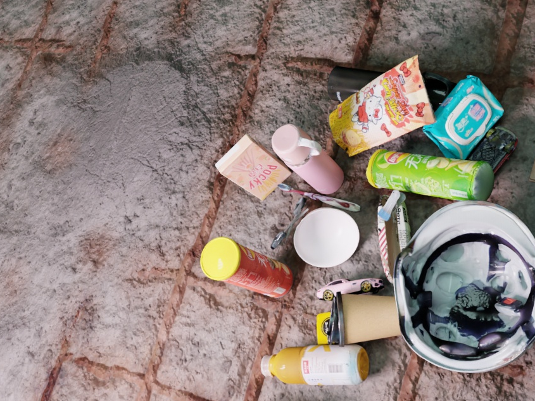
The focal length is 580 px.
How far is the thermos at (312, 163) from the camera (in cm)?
104.7
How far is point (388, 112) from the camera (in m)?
1.010
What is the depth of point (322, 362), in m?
0.975
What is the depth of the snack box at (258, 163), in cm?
111.7
